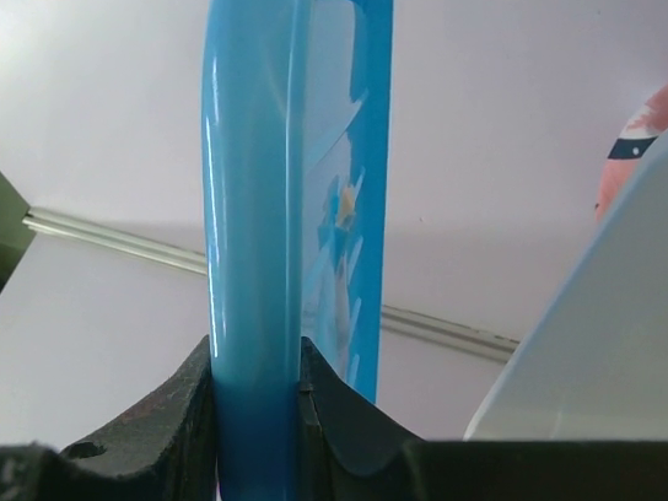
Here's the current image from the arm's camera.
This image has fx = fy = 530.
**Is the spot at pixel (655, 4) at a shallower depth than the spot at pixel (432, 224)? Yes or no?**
yes

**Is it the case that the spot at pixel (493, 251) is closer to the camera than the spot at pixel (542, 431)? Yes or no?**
no

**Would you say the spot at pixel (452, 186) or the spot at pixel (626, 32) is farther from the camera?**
the spot at pixel (452, 186)

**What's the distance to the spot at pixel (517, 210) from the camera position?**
about 57.1 cm

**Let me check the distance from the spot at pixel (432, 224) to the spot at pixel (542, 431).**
about 29.6 cm

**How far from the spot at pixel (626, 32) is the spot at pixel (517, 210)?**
about 21.8 cm

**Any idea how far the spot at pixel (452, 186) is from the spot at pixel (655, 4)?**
about 23.9 cm

